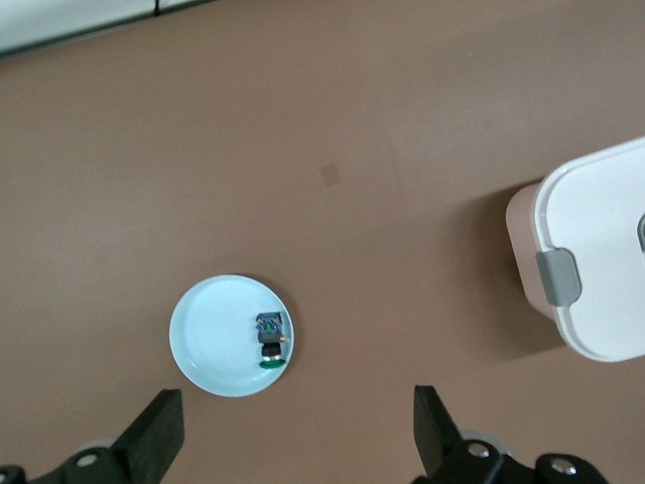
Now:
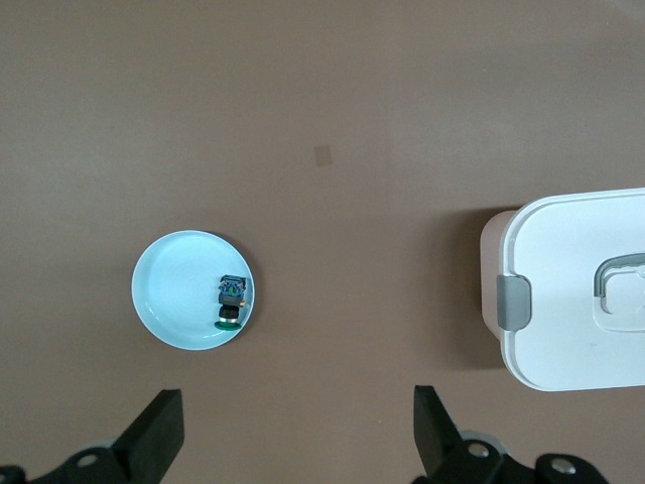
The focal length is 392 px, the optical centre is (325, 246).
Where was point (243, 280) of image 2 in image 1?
[278, 315]
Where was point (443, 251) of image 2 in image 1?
[471, 241]
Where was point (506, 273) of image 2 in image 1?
[544, 249]
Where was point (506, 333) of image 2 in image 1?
[559, 309]
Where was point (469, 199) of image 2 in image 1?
[484, 183]
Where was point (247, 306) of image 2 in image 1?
[287, 339]
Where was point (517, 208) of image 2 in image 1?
[537, 181]
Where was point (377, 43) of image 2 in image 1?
[358, 55]
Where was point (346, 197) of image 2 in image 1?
[361, 209]
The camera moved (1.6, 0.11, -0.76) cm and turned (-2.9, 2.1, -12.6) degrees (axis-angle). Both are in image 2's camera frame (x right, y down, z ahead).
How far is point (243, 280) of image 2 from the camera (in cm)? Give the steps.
Match in image 1: (278, 315)
Lens distortion: small
With the camera's turn undone = (278, 315) rotated by (2.9, -2.1, 12.6) degrees = (252, 282)
Parallax in x = 252 - 243 = 9 px, too small to triangulate
Depth by eye ≈ 58.5 cm
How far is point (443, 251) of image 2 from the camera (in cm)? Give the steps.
Match in image 1: (471, 241)
Lens distortion: small
With the camera's turn undone = (471, 241) rotated by (2.9, -2.1, 12.6) degrees = (455, 252)
Parallax in x = 455 - 443 = 12 px
Pixels from centre = 455 - 325 = 130 px
Depth = (focal length × move right - pixels from centre × move ahead) / parallax = (392 × 1.6 - 130 × (-0.76)) / 12 = (627.2 - (-98.8)) / 12 = 726 / 12 = 60.5 cm
